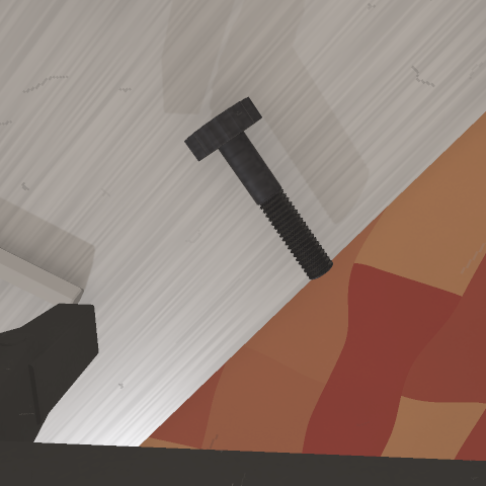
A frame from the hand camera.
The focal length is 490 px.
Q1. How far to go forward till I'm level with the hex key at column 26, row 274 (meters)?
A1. 0.022 meters.

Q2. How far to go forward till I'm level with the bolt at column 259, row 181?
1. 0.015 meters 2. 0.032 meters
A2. 1.

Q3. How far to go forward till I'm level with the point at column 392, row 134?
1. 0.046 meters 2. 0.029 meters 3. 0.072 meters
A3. 2.

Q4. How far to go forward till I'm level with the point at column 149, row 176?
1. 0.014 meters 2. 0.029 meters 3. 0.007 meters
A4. 2.

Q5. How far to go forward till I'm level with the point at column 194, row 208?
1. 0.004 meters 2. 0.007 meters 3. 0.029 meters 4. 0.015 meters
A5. 3.

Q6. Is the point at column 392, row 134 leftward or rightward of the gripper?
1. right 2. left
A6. 1.

